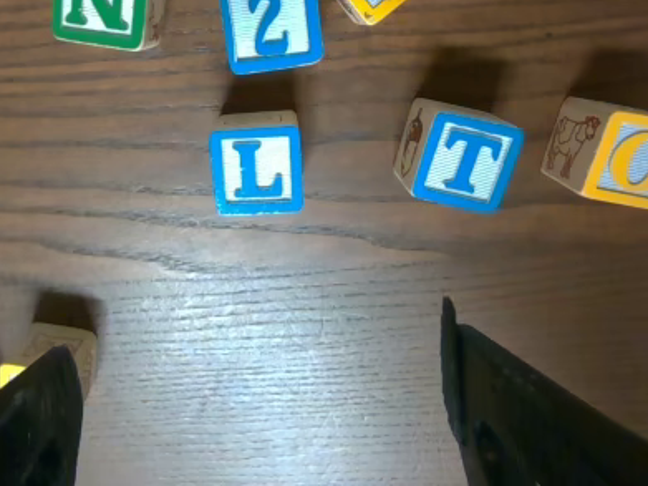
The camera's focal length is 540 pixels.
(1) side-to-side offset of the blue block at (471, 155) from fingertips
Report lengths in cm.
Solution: 7.3cm right
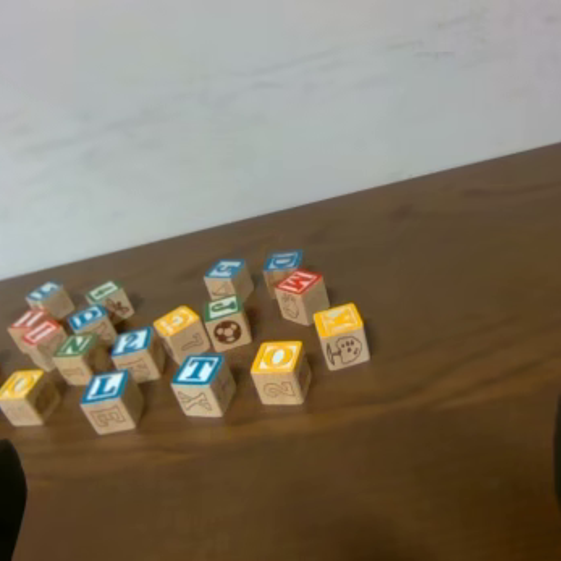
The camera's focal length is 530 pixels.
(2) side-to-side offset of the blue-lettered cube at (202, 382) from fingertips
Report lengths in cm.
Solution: 5.0cm left
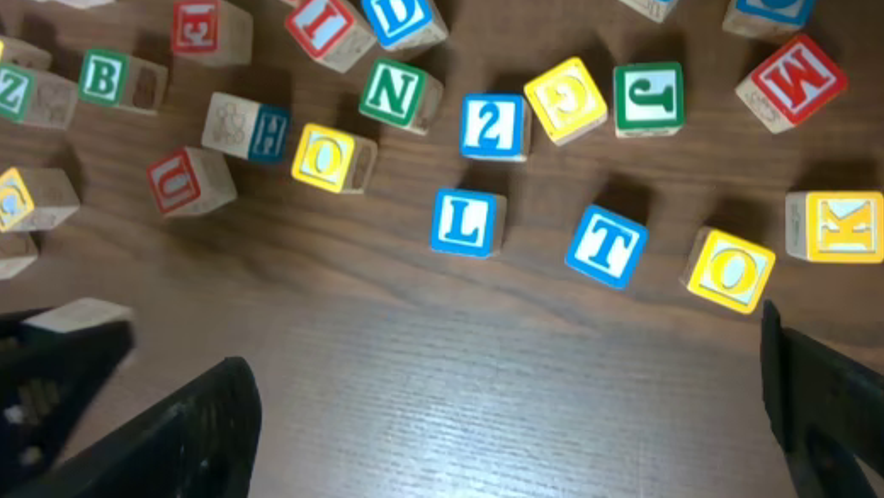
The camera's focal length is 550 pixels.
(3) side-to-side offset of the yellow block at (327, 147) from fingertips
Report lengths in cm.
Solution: 8.7cm left
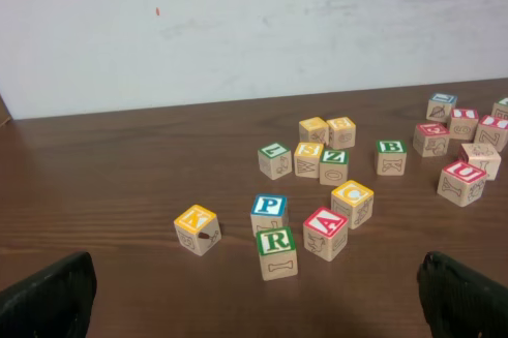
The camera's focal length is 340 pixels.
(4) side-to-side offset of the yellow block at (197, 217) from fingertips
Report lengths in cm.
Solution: 5.3cm left
